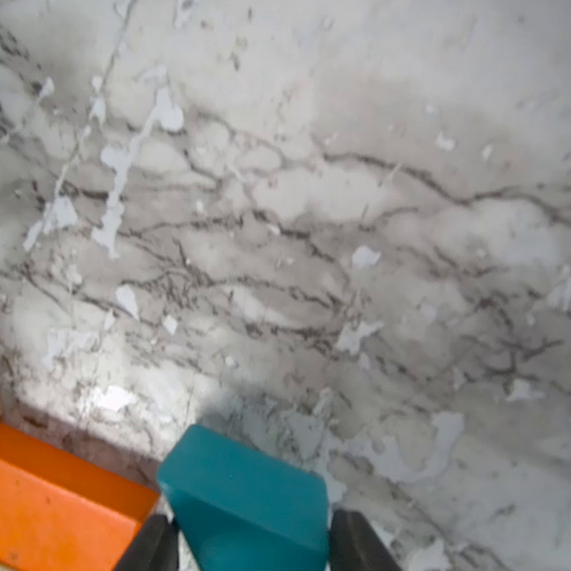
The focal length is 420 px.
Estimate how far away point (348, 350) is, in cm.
10.9
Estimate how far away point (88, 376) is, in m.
0.122
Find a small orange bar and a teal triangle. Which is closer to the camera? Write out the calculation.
Small orange bar: at (1, 490), depth ≈ 11.4 cm
Teal triangle: at (250, 506), depth ≈ 8.8 cm
Depths: 8.8 < 11.4
Answer: teal triangle
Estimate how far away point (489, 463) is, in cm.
10.7
